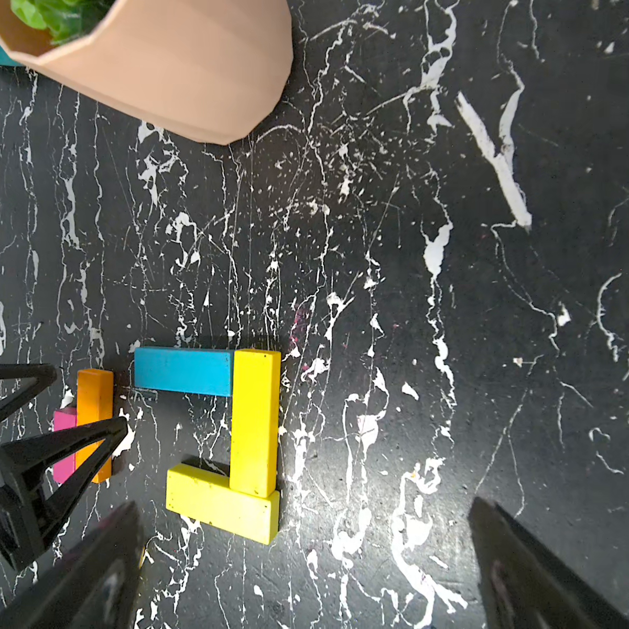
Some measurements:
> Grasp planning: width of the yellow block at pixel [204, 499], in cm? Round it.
3 cm
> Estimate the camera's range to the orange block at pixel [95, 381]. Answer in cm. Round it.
30 cm
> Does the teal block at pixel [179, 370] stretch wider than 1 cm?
yes
